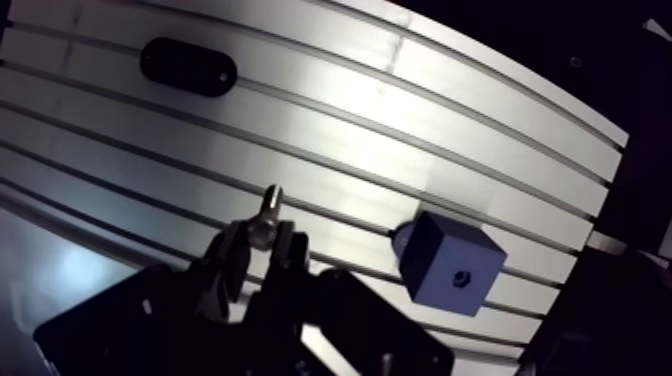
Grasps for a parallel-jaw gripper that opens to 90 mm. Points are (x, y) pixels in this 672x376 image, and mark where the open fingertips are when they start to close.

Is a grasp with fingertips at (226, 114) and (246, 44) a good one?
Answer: No

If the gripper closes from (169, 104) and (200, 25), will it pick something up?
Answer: Yes

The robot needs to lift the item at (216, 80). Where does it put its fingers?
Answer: [[179, 98], [200, 33]]

